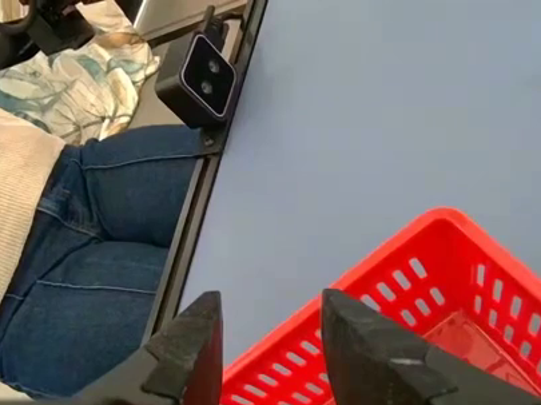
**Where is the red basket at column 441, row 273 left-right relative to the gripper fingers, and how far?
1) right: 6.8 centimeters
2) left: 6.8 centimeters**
1) right: 6.8 centimeters

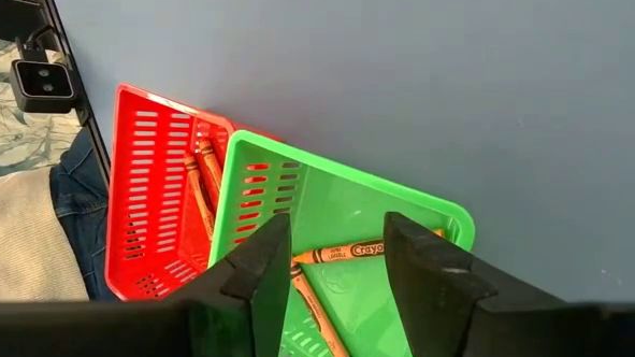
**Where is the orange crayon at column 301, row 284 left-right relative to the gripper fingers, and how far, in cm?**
Left: 1.5 centimeters

